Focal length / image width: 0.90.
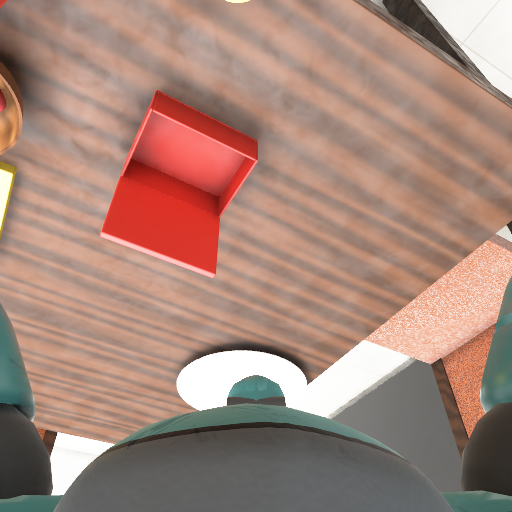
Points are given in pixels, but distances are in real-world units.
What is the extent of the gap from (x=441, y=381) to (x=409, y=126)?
1.012 meters

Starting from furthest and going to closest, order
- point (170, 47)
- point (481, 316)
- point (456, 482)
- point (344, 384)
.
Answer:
point (344, 384), point (456, 482), point (481, 316), point (170, 47)

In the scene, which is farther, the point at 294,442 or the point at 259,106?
the point at 259,106

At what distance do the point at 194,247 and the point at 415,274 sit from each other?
0.381 m

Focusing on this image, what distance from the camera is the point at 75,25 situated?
470mm

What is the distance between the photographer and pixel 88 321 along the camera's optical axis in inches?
31.82

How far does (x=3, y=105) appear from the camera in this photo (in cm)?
50.4

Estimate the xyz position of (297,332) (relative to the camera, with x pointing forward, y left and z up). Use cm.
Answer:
(83.6, -7.4, -13.7)

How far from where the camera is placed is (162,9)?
1.510 ft

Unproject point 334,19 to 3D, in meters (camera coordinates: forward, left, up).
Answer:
(0.468, -0.079, 0.237)

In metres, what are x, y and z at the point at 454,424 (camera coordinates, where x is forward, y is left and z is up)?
(1.258, -0.535, -0.454)

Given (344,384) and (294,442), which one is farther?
(344,384)

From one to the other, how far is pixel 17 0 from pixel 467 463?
54.5 cm

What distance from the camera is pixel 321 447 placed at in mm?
32

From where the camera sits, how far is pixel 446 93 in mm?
524

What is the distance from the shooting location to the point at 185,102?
20.81 inches

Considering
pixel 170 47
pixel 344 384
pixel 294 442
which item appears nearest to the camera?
pixel 294 442

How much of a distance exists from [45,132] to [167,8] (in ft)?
0.693

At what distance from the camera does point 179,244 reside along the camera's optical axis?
20.43 inches

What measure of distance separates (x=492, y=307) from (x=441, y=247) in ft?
2.117

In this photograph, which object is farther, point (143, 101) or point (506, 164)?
point (506, 164)

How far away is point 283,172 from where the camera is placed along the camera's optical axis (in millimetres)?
596

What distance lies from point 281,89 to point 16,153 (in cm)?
33.2
